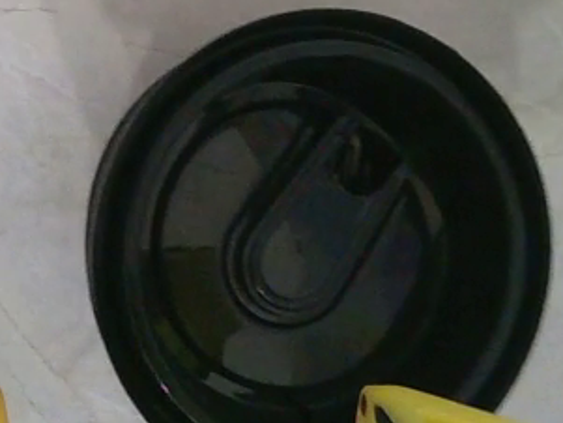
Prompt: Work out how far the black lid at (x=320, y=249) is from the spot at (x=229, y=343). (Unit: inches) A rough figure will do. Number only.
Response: 1

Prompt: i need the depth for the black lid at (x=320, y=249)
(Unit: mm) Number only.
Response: 170

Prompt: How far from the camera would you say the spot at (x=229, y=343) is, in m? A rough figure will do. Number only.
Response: 0.17

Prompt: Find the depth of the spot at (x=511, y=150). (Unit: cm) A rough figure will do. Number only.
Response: 16

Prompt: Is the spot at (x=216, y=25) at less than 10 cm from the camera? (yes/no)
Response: no

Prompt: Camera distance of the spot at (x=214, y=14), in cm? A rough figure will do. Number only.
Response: 18

